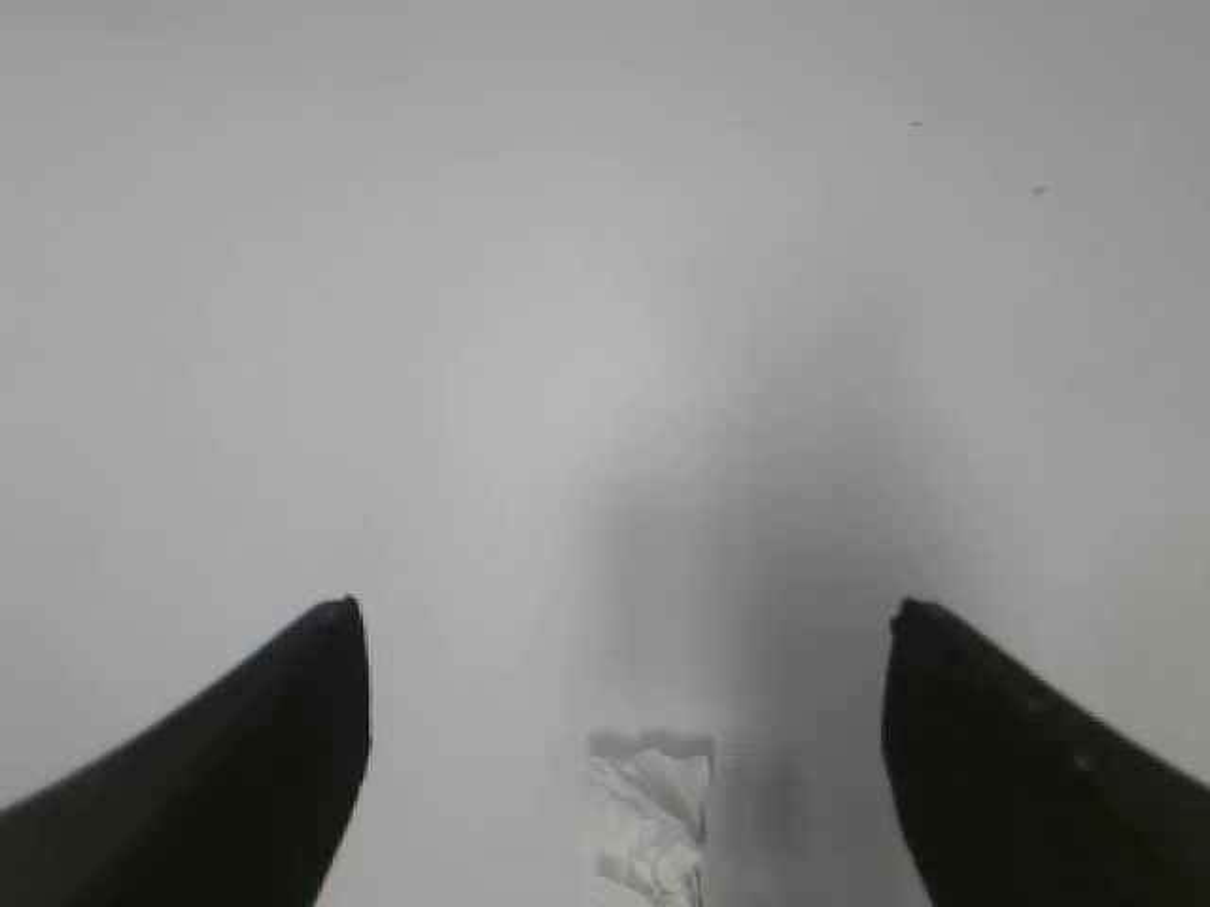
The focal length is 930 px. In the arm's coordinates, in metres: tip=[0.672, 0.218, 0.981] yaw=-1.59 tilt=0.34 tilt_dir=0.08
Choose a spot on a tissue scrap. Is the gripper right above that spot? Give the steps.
Tissue scrap: pixel (645, 802)
Spot straight below the gripper: (641, 505)
Offset right in the picture: about 0.002 m
Offset up in the picture: about -0.105 m
Picture right, in the arm's axes = (cos(yaw), sin(yaw)) = (cos(-1.59), sin(-1.59)) = (-0.019, -1.000)
Picture up, in the arm's axes = (-sin(yaw), cos(yaw)) = (1.000, -0.019)
Move = offset right * picture right + offset up * picture up = 0.002 * (-0.019, -1.000) + (-0.105) * (1.000, -0.019) = (-0.105, 0.000) m
Target = tip + move = (0.672, 0.218) + (-0.105, 0.000) = (0.567, 0.218) m
Distance to move = sqrt((-0.105)^2 + 0.000^2) = 0.105 m
Lined up (within 0.02 m)? 0.105 >= 0.02, so no
